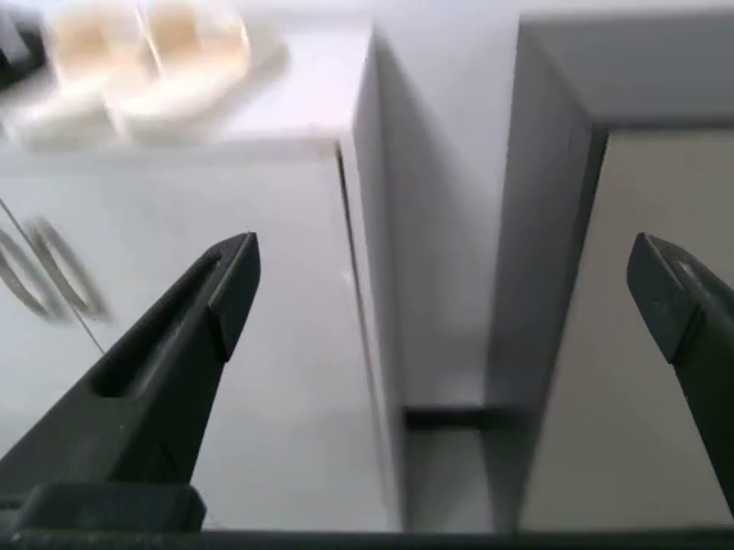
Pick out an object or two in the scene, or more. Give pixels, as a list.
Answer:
- cabinet (286, 306)

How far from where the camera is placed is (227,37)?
511 millimetres

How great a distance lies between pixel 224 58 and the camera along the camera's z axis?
19.24 inches

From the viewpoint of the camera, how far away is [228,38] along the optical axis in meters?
0.51

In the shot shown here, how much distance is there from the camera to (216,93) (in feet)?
1.45

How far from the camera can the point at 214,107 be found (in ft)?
1.45

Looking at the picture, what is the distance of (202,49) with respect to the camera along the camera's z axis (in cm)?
50.3
